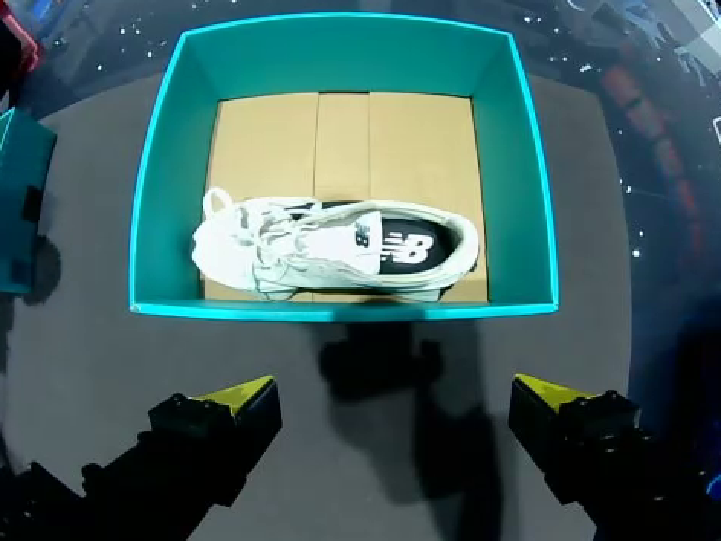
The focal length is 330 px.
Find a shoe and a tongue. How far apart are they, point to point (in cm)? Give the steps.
Shoe: pixel (268, 246), depth ≈ 26.6 cm
Tongue: pixel (352, 243), depth ≈ 27.0 cm
Gap in the image plane ≈ 7.4 cm
Depth gap = 27.0 − 26.6 = 0.4 cm
Total distance = √(gap in the image plane² + depth gap²) = √(7.4² + 0.4²) = 7.4 cm
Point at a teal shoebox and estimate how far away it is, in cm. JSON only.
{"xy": [301, 52], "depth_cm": 30.2}
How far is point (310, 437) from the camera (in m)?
0.345
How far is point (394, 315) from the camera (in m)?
0.234
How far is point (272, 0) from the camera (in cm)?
39.4
